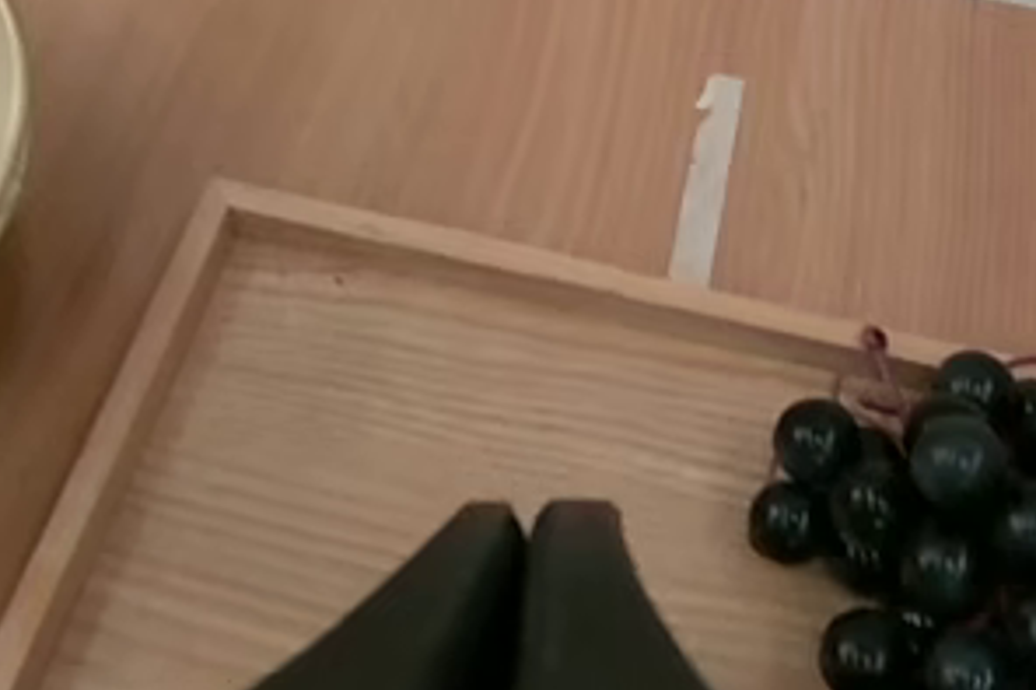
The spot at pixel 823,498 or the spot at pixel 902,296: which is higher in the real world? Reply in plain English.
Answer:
The one that's higher is the spot at pixel 823,498.
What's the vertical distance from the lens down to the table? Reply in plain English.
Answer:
The lens's height over the table is 13.1 inches.
